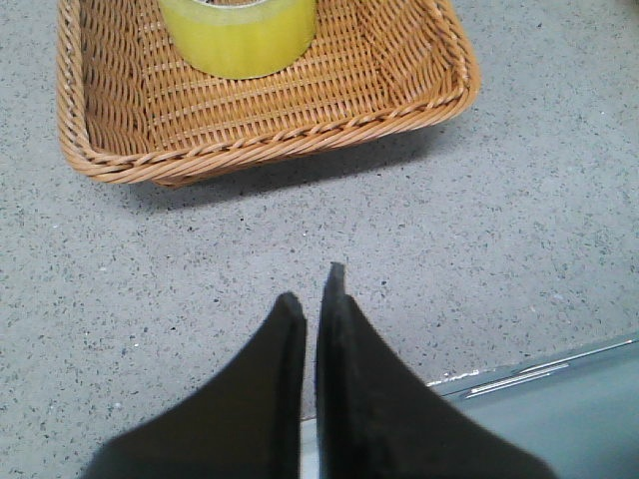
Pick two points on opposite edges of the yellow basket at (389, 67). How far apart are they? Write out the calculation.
Real size: about 24.0 cm
Opposite edges: (58, 93), (476, 93)
Size in pixels = 476 - 58 = 418 px
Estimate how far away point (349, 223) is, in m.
0.321
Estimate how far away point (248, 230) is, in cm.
31.8
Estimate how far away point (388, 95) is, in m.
0.354
